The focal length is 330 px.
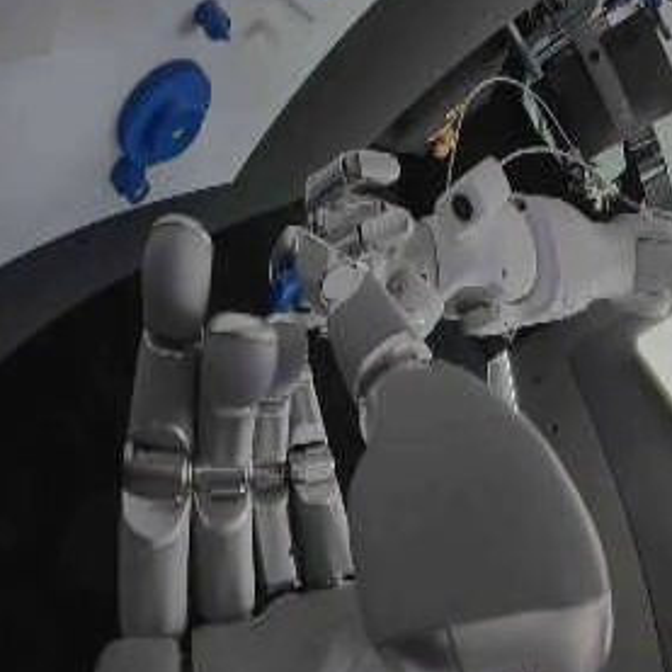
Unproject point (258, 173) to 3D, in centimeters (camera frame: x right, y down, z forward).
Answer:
(-9.5, -16.1, 38.4)

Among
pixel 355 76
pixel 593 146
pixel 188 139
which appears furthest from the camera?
pixel 593 146

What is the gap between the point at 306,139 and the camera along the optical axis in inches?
16.12

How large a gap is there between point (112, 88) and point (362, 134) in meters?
0.507

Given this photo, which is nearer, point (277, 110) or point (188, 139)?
point (188, 139)

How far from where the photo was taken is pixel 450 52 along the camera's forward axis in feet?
1.513

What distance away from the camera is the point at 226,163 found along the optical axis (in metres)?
0.292

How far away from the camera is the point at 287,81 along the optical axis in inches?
9.99

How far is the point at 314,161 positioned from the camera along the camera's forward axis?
0.507m

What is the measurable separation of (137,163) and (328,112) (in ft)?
0.903

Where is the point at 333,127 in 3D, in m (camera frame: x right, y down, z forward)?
(-0.006, -0.240, 0.441)

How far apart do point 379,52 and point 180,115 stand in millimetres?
266

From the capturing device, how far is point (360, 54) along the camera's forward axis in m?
0.305

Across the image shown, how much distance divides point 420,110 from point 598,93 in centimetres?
65.2

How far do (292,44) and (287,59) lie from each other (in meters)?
0.013

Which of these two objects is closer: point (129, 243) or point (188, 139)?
point (188, 139)

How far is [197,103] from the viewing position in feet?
0.549

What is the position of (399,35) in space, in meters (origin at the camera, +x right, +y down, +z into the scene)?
(0.065, -0.275, 0.315)

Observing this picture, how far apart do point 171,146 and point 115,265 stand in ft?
0.478

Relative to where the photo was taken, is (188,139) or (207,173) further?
(207,173)

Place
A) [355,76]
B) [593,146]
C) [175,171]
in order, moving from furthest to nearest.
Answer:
[593,146] > [355,76] > [175,171]

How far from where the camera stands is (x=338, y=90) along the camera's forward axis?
348 mm

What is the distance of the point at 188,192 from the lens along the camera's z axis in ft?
0.939
